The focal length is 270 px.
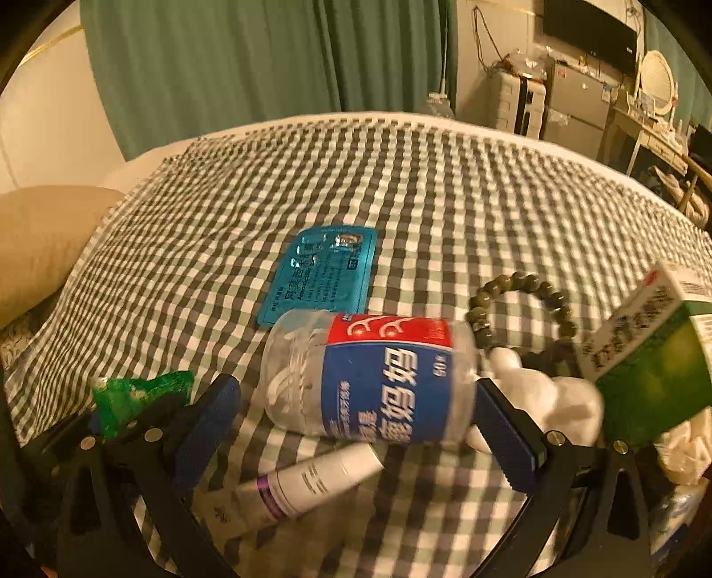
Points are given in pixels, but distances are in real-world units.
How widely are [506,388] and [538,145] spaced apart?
15.13 inches

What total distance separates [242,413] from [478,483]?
137 mm

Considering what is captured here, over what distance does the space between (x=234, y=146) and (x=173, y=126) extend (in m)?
0.664

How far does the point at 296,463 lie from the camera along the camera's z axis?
0.124m

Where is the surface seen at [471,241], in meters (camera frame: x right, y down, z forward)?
(0.093, -0.045, 0.204)

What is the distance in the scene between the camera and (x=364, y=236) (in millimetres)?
206

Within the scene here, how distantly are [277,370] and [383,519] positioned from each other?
9.5cm

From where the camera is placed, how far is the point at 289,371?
0.349 feet

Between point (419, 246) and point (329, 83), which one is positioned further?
point (329, 83)

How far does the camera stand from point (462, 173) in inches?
10.04

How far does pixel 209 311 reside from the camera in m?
0.193

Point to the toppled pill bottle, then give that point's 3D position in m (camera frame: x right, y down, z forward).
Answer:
[370, 378], at (0.005, 0.030, 0.098)

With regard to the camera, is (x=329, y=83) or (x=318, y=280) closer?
(x=318, y=280)

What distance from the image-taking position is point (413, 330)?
0.108m

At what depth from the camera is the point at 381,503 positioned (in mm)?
110

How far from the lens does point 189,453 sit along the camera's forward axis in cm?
6.1

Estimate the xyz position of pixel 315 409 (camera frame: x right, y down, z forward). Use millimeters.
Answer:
(-16, 44, 101)

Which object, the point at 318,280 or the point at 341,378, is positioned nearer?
the point at 341,378
